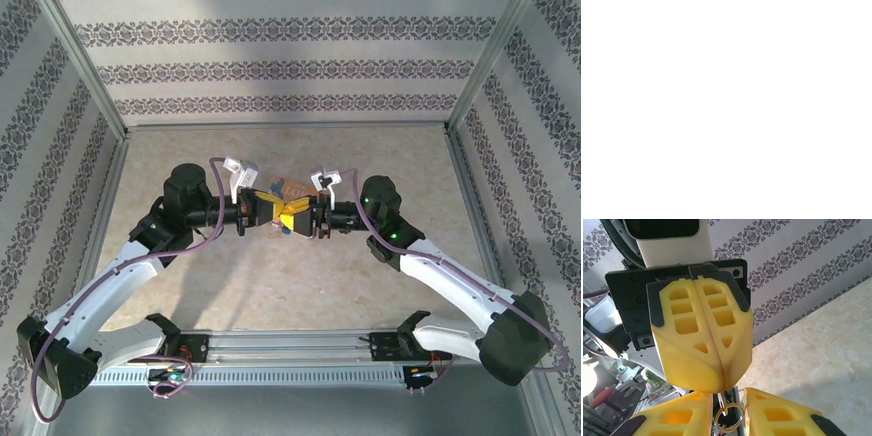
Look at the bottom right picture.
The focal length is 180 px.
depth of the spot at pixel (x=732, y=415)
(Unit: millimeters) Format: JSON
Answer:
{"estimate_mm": 483}
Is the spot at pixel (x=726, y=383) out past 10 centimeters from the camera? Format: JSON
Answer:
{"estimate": false}
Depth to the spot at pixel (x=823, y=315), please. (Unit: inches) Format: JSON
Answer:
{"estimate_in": 23.8}
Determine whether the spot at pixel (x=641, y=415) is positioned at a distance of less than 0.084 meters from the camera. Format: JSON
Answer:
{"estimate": true}
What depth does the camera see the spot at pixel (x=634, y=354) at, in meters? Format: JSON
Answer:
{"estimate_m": 0.428}
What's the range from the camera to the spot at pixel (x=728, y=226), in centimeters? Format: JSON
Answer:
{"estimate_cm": 58.7}
